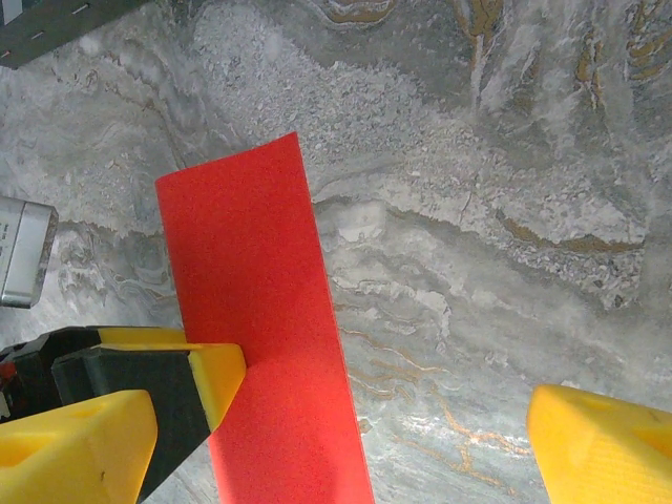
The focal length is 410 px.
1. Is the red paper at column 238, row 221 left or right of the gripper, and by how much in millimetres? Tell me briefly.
Something like 50 mm left.
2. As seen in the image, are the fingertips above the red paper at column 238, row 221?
No.
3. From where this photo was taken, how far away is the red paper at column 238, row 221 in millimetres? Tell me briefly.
About 206 mm.
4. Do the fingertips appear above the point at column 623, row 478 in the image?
Yes.
